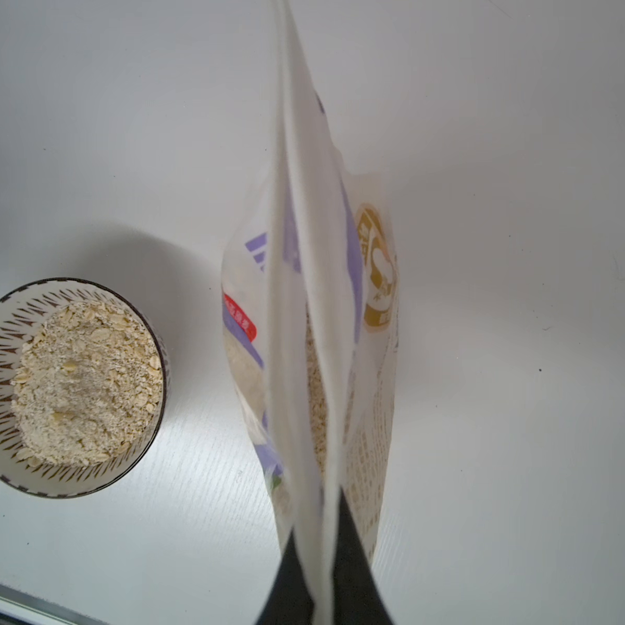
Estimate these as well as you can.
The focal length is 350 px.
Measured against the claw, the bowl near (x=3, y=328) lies left.
